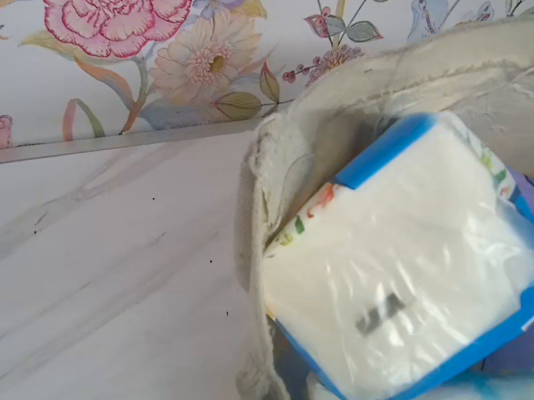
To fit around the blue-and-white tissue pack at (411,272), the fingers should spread 8.6 centimeters.
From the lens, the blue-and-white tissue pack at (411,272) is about 14.4 centimeters away.
